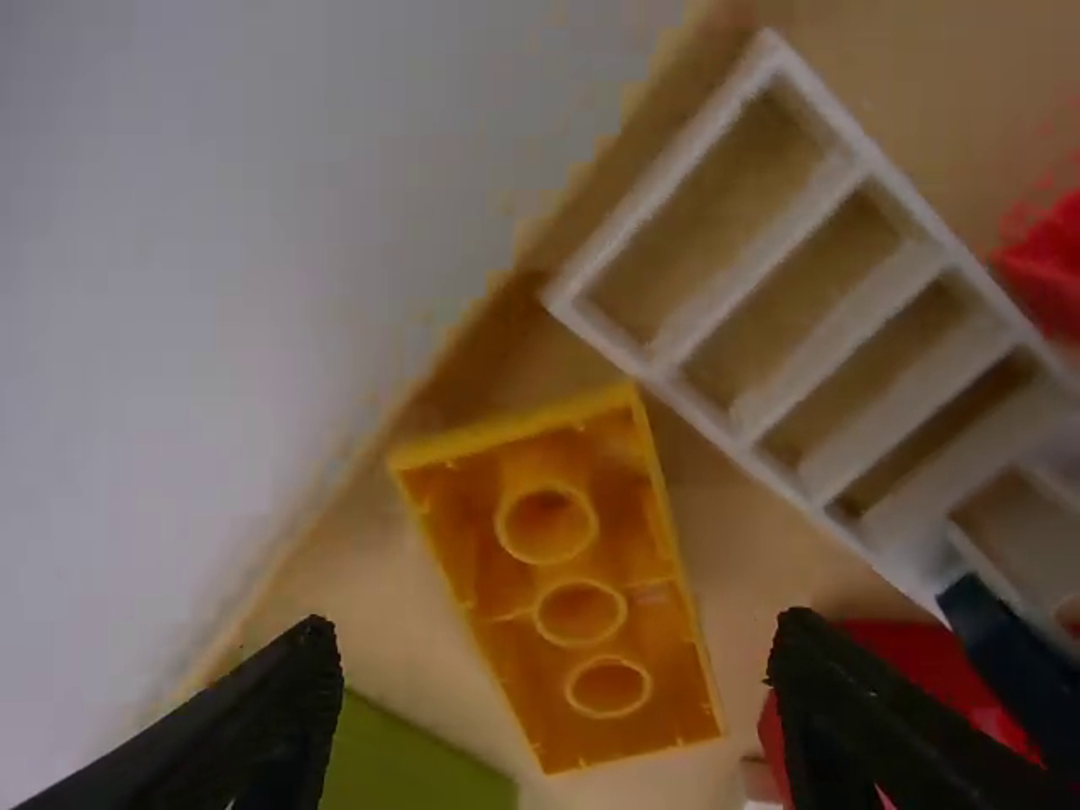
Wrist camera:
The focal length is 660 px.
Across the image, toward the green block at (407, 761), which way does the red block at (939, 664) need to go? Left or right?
Left

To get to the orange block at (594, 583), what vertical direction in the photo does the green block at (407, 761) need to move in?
Up

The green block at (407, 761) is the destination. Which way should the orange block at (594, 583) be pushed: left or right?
Left

